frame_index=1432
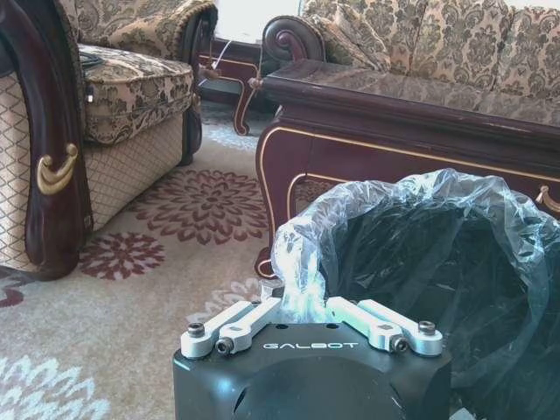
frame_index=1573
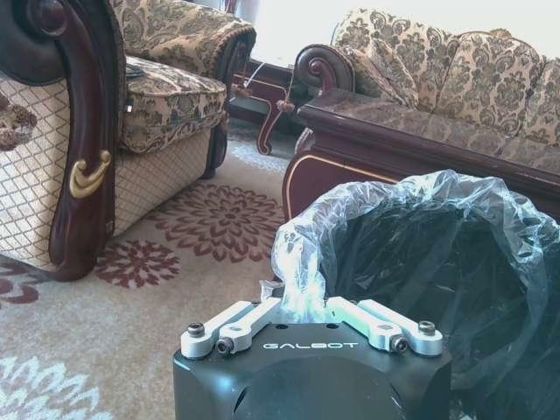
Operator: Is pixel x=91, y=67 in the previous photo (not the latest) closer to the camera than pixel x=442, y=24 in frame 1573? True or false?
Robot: true
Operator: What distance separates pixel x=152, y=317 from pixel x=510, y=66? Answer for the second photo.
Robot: 237.5cm
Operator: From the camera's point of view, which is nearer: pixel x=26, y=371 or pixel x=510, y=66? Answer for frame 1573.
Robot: pixel x=26, y=371
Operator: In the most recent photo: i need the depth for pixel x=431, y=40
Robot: 207.5cm
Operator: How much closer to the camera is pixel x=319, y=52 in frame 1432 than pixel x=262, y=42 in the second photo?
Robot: 81.6cm
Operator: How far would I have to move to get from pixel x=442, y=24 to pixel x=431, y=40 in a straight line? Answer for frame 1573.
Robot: 31.4cm
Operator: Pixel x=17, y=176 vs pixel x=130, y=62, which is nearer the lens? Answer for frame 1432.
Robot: pixel x=17, y=176
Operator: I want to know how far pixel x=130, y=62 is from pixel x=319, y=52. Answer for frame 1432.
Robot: 105.1cm
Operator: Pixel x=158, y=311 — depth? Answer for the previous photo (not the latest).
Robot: 75.4cm
